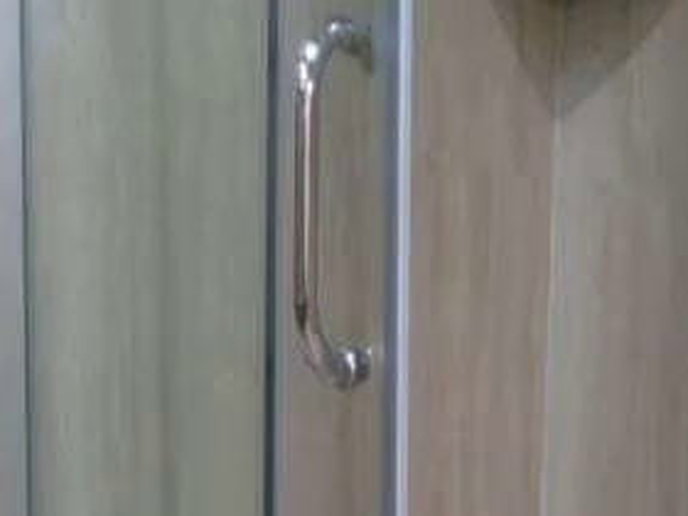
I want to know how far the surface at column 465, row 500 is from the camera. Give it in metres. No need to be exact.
1.12
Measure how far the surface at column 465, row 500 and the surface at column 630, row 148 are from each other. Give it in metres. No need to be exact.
0.45
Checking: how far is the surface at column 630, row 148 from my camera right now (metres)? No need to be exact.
1.13
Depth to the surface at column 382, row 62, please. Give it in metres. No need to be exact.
0.43
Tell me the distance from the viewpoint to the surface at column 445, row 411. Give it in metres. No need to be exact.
1.09
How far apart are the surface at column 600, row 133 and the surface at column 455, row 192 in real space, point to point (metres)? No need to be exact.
0.25
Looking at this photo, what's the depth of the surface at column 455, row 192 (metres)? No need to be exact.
1.10
